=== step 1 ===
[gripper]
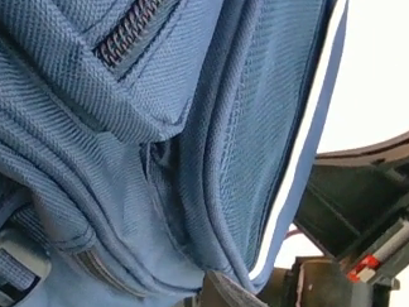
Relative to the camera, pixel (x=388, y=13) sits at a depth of 78.4 cm.
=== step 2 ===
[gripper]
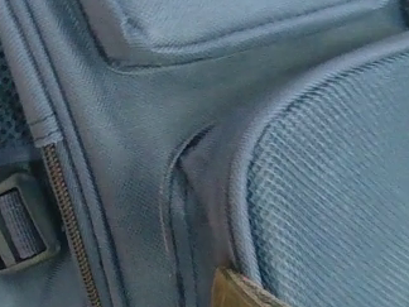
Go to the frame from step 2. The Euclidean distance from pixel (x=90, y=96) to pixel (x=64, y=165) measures 2.1 cm.
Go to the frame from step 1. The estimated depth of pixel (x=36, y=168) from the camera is 12.2 cm.
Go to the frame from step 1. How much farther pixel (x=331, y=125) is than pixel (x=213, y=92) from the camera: 65.8 cm.
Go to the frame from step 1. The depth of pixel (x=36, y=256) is 16.3 cm.
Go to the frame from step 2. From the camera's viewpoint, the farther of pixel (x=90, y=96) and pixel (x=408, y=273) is pixel (x=408, y=273).
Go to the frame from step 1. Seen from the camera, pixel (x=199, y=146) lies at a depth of 17.0 cm.
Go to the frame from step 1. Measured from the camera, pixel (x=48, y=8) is 10.0 cm away.
